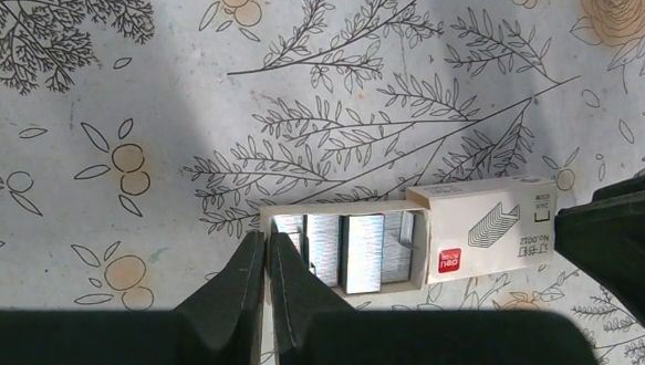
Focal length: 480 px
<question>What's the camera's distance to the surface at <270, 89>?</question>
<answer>About 153 millimetres.</answer>
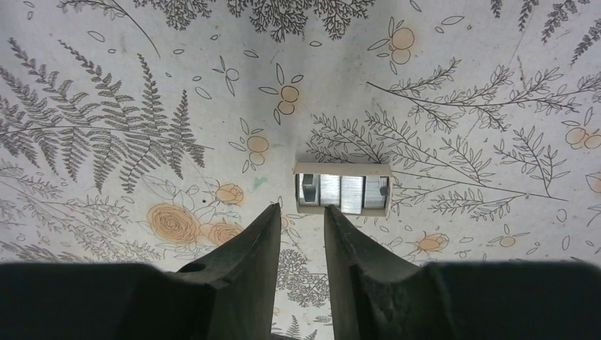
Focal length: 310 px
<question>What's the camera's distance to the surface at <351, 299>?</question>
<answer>About 62 millimetres.</answer>
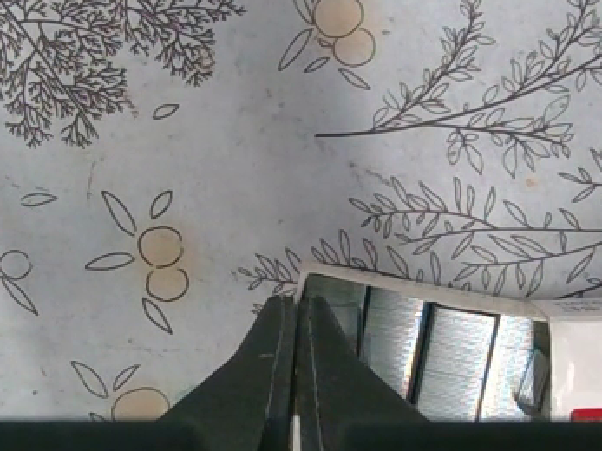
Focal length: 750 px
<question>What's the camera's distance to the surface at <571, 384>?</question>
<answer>About 143 millimetres.</answer>
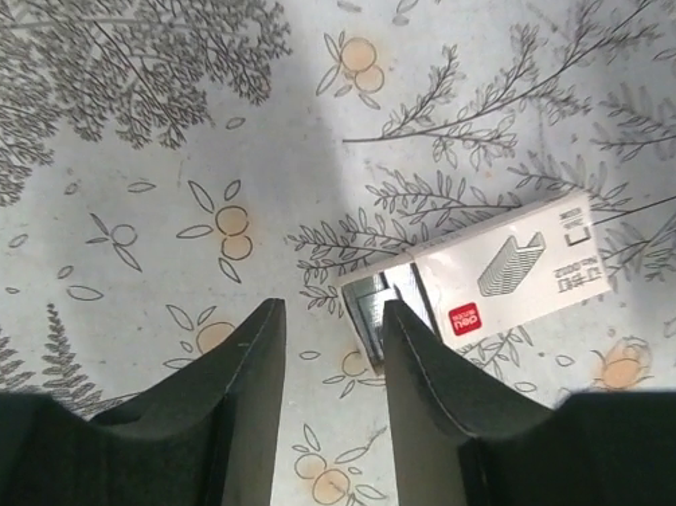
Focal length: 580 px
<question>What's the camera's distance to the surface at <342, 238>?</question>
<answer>About 176 millimetres.</answer>
